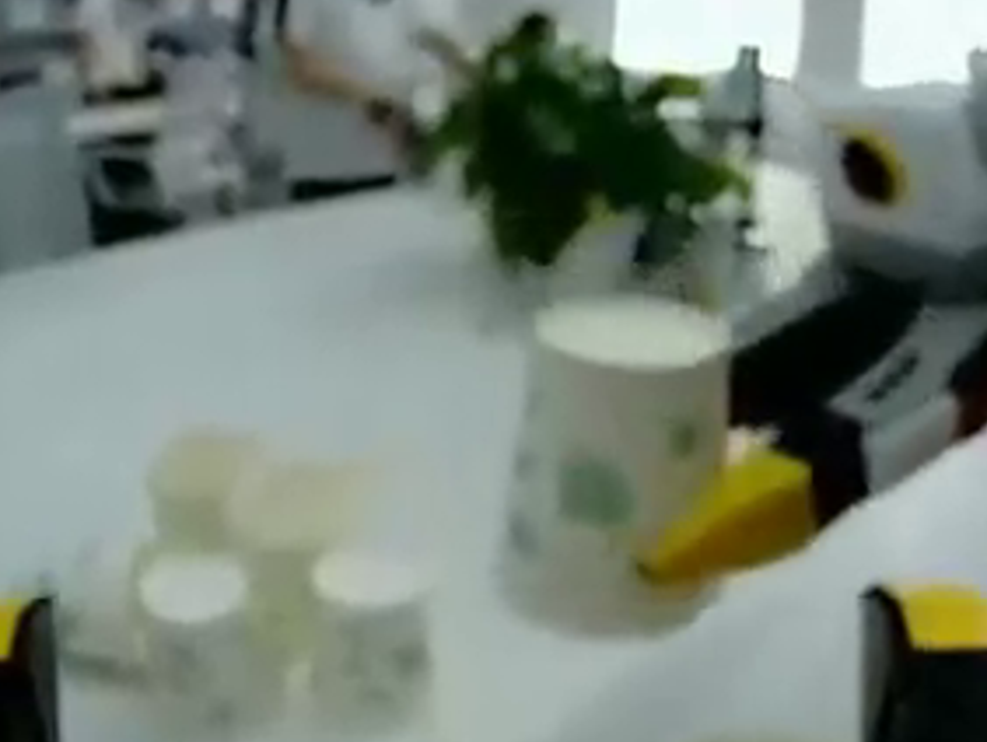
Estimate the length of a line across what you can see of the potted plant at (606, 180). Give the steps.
Physical size ≈ 31.6 cm
Opposite edges: (476, 70), (684, 246)
Apparent size = √((684 - 476)² + (246 - 70)²) = 272 px
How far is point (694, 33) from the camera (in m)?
4.95
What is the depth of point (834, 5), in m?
4.35
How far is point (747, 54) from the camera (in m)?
2.18
